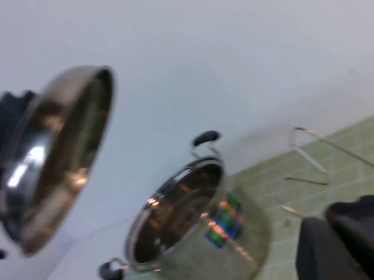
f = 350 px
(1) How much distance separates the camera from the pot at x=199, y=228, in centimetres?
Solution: The camera is 48.7 cm from the pot at x=199, y=228.
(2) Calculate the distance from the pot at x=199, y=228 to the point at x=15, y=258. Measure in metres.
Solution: Estimated: 1.045 m.
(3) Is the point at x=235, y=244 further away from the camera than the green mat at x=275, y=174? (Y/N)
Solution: N
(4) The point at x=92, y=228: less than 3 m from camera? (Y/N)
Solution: Y
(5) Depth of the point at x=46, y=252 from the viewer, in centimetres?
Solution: 131.9 cm from the camera.
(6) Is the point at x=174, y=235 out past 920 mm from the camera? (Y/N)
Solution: N
